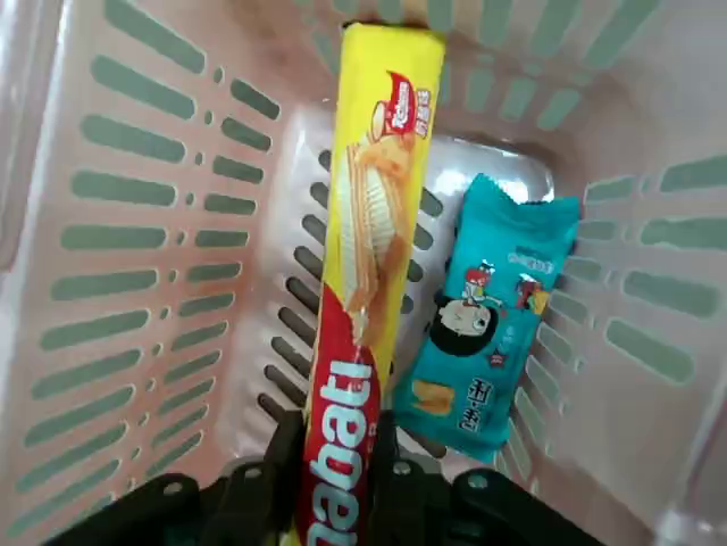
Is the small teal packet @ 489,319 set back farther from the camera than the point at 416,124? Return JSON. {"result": true}
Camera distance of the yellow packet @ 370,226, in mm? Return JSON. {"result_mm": 119}
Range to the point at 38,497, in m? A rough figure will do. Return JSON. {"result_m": 0.15}
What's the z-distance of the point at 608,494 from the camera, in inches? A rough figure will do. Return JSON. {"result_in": 5}
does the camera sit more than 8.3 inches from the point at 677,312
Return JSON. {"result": false}
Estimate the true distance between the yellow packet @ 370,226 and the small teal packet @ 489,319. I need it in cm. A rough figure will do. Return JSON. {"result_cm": 11}
